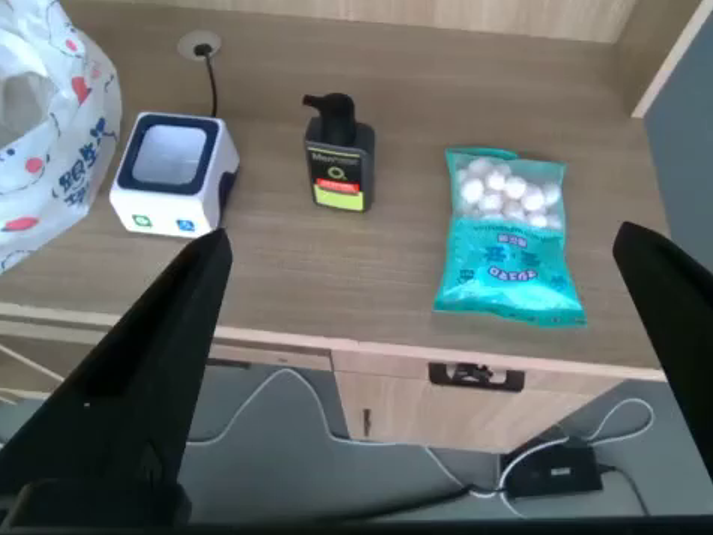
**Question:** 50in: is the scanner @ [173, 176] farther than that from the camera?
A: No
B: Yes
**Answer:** A: No

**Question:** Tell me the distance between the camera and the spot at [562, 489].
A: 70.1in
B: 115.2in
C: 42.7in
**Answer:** C: 42.7in

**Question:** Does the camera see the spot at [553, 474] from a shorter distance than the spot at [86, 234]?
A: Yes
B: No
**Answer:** B: No

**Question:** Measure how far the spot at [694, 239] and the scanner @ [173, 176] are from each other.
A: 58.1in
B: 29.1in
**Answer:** A: 58.1in

